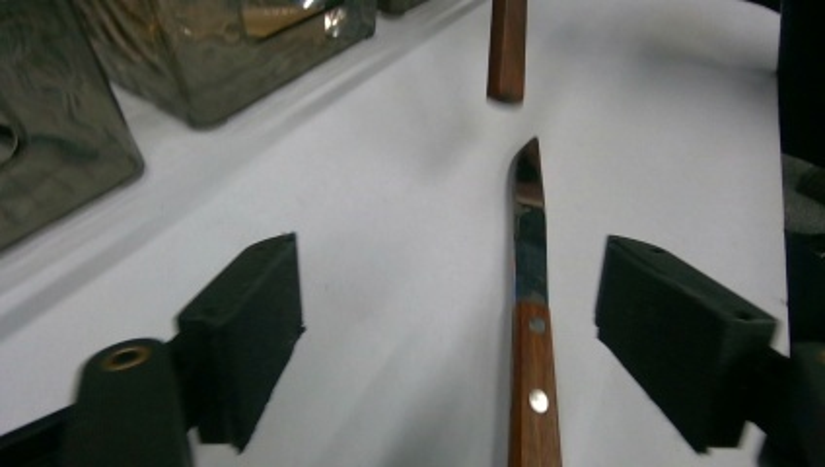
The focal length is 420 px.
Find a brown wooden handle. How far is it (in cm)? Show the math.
Pixel: (534, 407)
Edge pixels: (512, 384), (555, 384)
Size in pixels = 555 - 512 = 43 px
Real size: about 1.4 cm
Distance from the camera = focal length * real size / size in pixels = 420 * 1.4 / 43 = 13.7 cm
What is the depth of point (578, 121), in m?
0.254
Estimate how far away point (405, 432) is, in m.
0.130
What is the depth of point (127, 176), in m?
0.176
